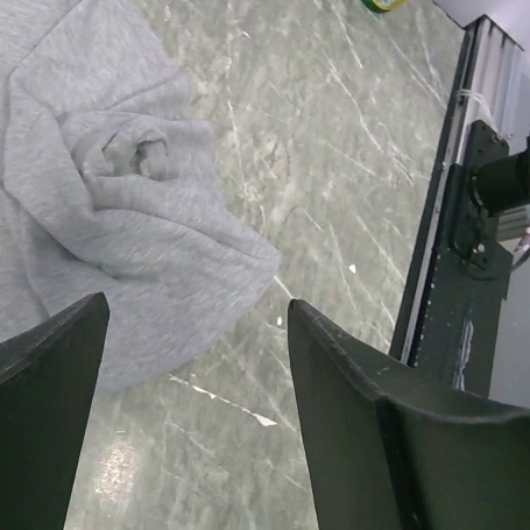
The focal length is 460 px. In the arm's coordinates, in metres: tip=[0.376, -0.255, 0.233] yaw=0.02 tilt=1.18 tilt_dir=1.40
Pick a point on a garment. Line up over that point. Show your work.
Garment: pixel (61, 179)
Where the gripper would land: (88, 342)
Gap right in the picture: about -0.035 m
Gap up in the picture: about 0.096 m
Picture right, in the arm's axes = (cos(yaw), sin(yaw)) = (cos(0.02), sin(0.02)) = (1.000, 0.020)
Picture up, in the arm's axes = (-sin(yaw), cos(yaw)) = (-0.020, 1.000)
Move = gap right * picture right + gap up * picture up = -0.035 * (1.000, 0.020) + 0.096 * (-0.020, 1.000) = (-0.037, 0.095) m
Target = tip + move = (0.376, -0.255) + (-0.037, 0.095) = (0.339, -0.160) m
Length of the move = sqrt((-0.037)^2 + 0.095^2) = 0.102 m
Already lined up (within 0.02 m)? 0.102 >= 0.02, so no
